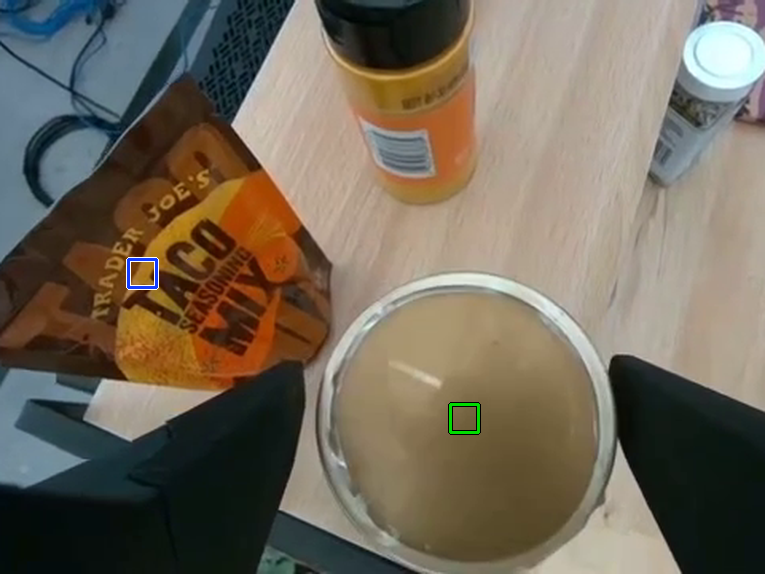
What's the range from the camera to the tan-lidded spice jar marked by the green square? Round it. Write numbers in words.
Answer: Nine centimetres.
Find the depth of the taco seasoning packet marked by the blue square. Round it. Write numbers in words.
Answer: Fourteen centimetres.
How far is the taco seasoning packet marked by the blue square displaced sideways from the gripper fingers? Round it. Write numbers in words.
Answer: Left: nine centimetres.
